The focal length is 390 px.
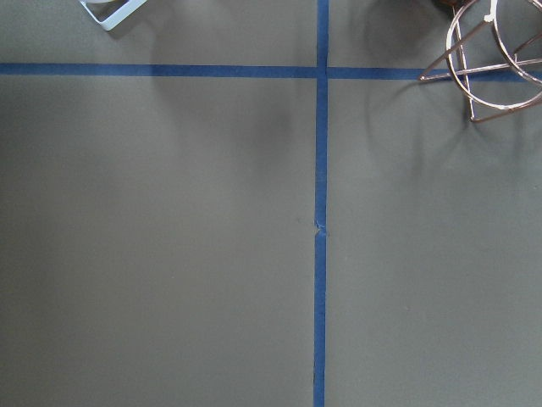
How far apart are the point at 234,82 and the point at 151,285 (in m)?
0.19

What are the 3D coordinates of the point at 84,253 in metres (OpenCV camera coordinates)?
(-0.162, 0.041, 0.341)

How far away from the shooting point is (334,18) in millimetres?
340

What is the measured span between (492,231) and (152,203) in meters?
0.30

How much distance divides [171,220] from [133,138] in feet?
0.25

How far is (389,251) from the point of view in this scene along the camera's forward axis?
0.35 metres

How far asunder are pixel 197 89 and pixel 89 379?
0.885ft

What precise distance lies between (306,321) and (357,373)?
65 mm

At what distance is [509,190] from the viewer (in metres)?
0.35

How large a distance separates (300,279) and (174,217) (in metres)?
0.12

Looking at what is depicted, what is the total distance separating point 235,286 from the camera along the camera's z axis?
345 millimetres

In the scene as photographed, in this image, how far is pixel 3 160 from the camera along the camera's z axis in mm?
338

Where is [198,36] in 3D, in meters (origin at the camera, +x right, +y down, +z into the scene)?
(-0.063, -0.146, 0.338)

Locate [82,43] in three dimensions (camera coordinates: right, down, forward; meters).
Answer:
(-0.162, -0.139, 0.336)

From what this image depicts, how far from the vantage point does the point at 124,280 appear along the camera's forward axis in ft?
1.12

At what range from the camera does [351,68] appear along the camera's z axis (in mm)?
342

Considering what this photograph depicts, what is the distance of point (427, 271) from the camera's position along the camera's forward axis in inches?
13.70

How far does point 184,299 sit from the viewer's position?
34.4cm
